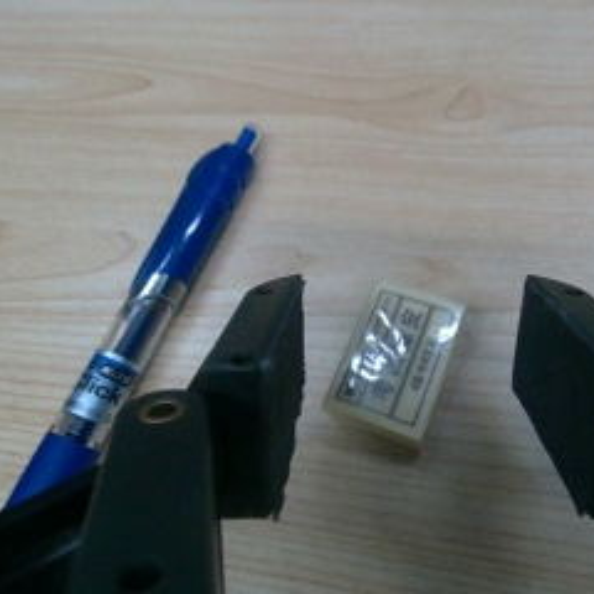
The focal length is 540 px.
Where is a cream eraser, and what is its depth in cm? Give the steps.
Pixel: (382, 394)
Edges: (370, 430), (420, 290)
Size in the image = √((420 - 370)² + (430 - 290)²) = 149 px
Physical size ≈ 3.3 cm
Distance from the camera = focal length · physical size / size in the image = 540 · 3.3 / 149 = 12.0 cm
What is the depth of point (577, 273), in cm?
13.5
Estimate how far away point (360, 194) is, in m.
0.152
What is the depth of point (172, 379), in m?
0.131
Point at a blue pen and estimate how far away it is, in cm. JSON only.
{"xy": [219, 179], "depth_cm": 14.6}
